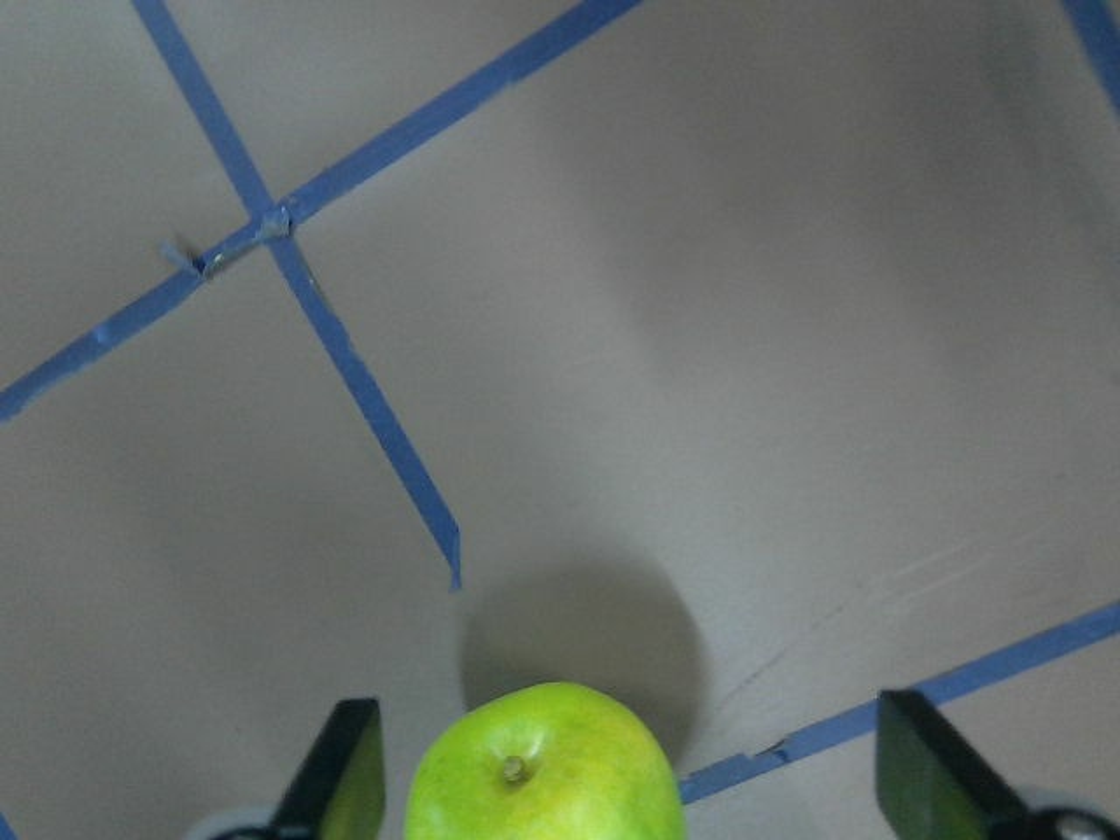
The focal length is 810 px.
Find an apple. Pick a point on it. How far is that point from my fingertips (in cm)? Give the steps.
Where the fingertips would meet: at (623, 713), depth ≈ 16.0 cm
Apple: at (550, 762), depth ≈ 23.1 cm
Ahead = object depth − fingertip depth = 23.1 − 16.0 = 7.1 cm
Right of the fingertips ≈ -1.6 cm
Down from the fingertips ≈ 4.0 cm
Total distance = √(ahead² + right² + down²) = √(7.1² + (-1.6)² + 4.0²) = 8.3 cm
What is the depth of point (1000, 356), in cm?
23.8
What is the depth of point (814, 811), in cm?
27.2
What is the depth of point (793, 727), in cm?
26.9
